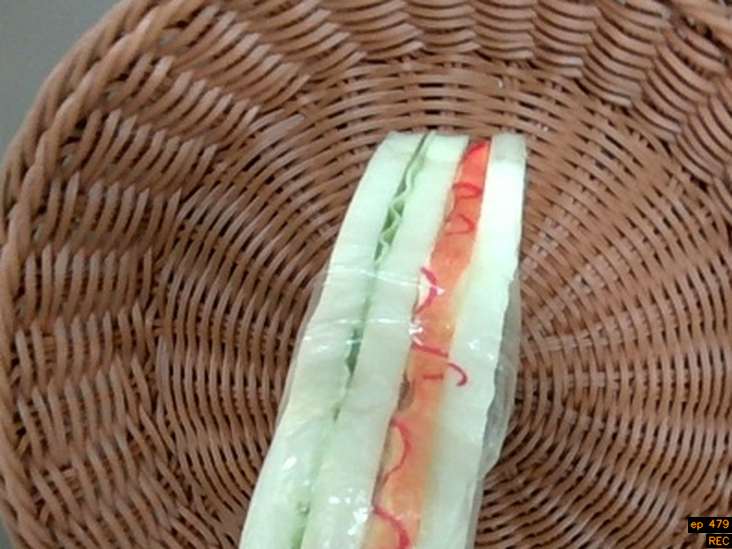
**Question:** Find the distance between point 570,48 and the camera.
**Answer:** 23 cm

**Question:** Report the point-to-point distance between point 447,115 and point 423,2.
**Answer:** 4 cm

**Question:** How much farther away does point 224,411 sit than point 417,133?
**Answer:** 4 cm

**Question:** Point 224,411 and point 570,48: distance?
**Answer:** 18 cm

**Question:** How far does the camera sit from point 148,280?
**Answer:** 27 cm

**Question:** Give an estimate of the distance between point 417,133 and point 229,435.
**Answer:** 13 cm

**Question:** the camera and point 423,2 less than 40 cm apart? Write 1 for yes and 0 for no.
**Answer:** 1

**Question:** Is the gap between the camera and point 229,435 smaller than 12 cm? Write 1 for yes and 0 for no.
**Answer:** 0

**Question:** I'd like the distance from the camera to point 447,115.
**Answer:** 24 cm

